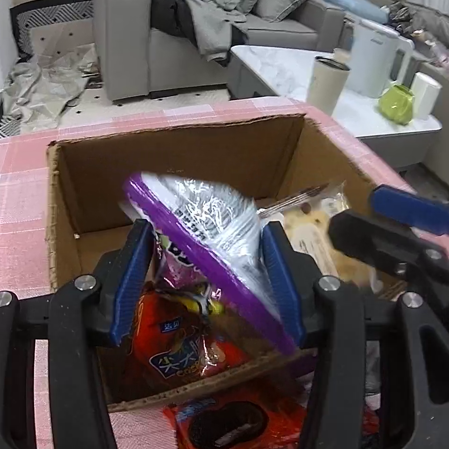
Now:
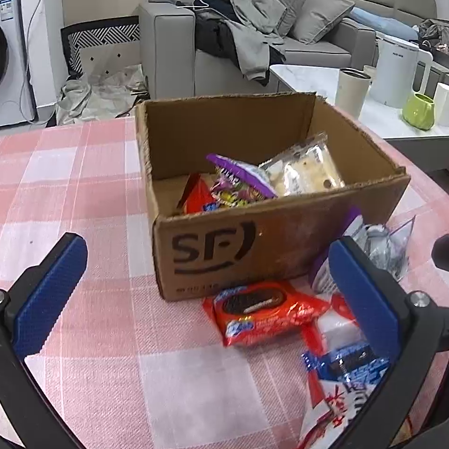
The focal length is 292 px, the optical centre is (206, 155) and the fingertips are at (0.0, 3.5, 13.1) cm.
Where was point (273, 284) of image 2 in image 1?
[248, 398]
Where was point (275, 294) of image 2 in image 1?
[253, 414]
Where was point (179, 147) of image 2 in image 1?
[113, 193]
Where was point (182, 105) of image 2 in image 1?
[112, 143]
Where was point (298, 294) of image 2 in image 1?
[280, 411]
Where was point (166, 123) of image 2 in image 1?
[91, 165]
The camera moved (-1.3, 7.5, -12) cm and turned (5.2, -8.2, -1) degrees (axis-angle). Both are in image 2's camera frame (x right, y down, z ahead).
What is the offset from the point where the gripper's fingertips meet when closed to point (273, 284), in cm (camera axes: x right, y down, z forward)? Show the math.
Match in image 1: (248, 398)
Lens distortion: too large to triangulate
Depth ~ 26.2 cm
Right of the camera ~ 6.6 cm
Down from the camera ~ 12.8 cm
Offset = (right, down, depth) - fingertips = (6.6, 12.8, 26.2) - (0.0, 3.5, 13.1) = (6.6, 9.3, 13.1) cm
Between the fingers? no
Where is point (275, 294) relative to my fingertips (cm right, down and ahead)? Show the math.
Match in image 1: (253, 414)
Lens distortion: too large to triangulate
Depth ~ 24.4 cm
Right of the camera ~ 6.4 cm
Down from the camera ~ 13.0 cm
Offset = (right, down, depth) - fingertips = (6.4, 13.0, 24.4) - (0.0, 3.5, 13.1) = (6.4, 9.5, 11.3) cm
Between the fingers? no
